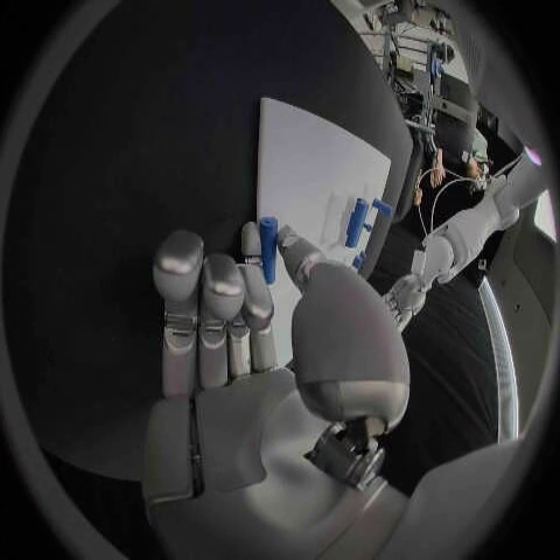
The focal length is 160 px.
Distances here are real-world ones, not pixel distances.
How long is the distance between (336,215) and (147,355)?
0.870 ft

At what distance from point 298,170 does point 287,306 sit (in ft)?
0.475

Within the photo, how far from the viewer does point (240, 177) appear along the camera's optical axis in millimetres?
108

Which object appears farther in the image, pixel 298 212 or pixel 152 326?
pixel 298 212

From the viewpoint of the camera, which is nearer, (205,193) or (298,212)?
(205,193)

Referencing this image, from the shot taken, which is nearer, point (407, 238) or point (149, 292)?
point (149, 292)

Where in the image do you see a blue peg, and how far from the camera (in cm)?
(270, 247), 13.5 cm

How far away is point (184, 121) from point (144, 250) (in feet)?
0.230

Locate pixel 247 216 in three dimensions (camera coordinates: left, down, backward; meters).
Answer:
(0.024, -0.043, -0.129)

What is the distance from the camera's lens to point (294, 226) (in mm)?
165

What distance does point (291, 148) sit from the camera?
0.119 m

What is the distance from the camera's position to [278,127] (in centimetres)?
10.2

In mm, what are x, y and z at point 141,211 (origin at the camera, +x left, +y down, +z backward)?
(82, -33, -72)

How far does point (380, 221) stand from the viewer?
0.440 meters

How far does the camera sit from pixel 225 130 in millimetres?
83

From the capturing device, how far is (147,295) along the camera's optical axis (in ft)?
0.314

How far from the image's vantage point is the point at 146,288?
0.093 meters

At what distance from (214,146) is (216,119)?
0.048ft
